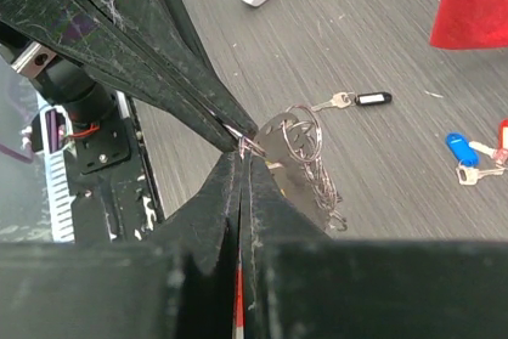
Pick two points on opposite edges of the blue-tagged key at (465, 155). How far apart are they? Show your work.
Actual size ≈ 4.6 cm
Endpoints: (451, 134), (474, 167)
Size in pixels = √((474 - 451)² + (167 - 134)²) = 40 px
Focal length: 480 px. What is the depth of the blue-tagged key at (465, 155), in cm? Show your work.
Distance = focal length × actual size / size in pixels = 480 × 4.6 / 40 = 55.2 cm
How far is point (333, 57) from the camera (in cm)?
67.5
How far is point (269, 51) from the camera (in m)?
0.701
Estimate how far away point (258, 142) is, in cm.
16.9
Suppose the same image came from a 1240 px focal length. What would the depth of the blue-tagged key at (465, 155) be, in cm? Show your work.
Distance = focal length × actual size / size in pixels = 1240 × 4.6 / 40 = 142.6 cm
